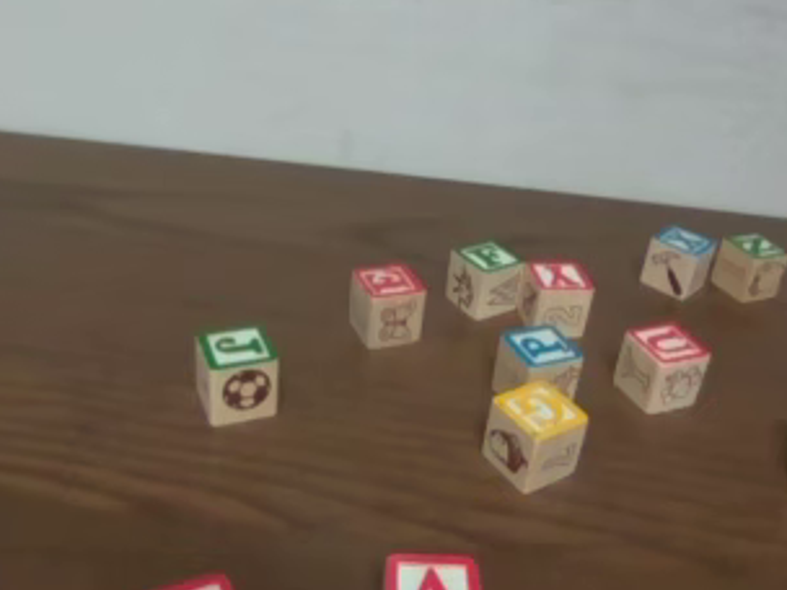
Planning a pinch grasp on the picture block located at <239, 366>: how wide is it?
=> Close to 3.4 cm.
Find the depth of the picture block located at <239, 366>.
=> It's 35.6 cm away.
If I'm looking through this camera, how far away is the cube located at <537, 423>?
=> Approximately 34.2 cm.
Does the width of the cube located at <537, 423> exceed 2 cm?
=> yep
